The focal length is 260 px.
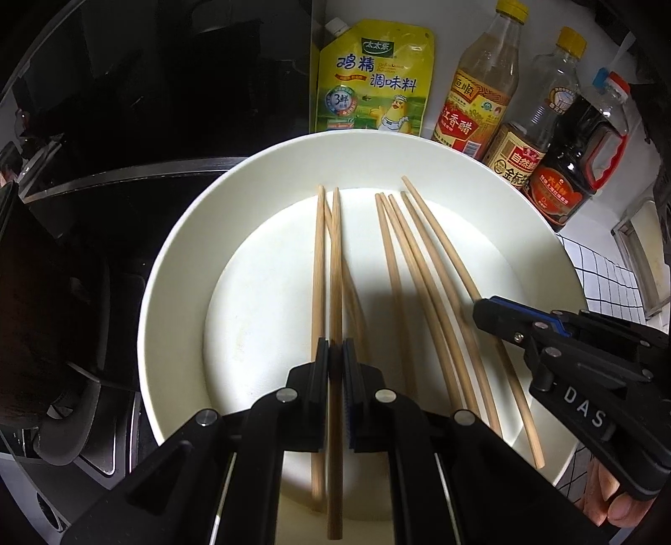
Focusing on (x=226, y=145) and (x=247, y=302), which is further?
(x=226, y=145)

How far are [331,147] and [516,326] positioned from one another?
173 mm

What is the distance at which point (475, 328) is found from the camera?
0.17 metres

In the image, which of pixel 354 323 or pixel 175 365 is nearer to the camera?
pixel 175 365

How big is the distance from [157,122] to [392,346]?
1.100 ft

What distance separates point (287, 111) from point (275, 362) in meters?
0.22

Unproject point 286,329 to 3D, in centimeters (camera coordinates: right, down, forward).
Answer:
(-3.1, 3.1, 16.1)

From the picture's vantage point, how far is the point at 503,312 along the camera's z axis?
11.4 cm

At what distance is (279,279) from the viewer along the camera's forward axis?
0.18 m

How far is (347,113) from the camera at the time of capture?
0.24 m

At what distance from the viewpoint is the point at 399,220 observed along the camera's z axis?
0.20 metres

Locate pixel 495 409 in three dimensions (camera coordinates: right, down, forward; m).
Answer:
(0.114, 0.091, 0.140)

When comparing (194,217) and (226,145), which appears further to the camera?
(226,145)

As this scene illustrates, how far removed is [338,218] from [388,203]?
0.161 ft

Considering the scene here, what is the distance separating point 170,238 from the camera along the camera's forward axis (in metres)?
0.12

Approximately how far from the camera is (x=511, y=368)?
146 mm

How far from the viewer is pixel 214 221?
0.492ft
